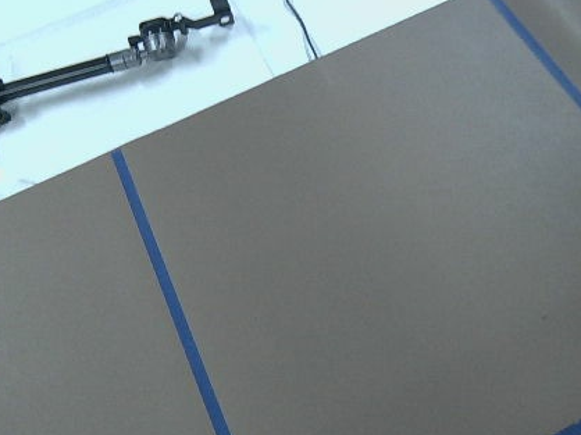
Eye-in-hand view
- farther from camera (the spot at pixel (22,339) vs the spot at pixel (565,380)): The spot at pixel (22,339).
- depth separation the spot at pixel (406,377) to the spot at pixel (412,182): 79 millimeters.
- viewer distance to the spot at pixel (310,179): 588 millimeters.
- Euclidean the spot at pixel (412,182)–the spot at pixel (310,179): 92 millimeters.
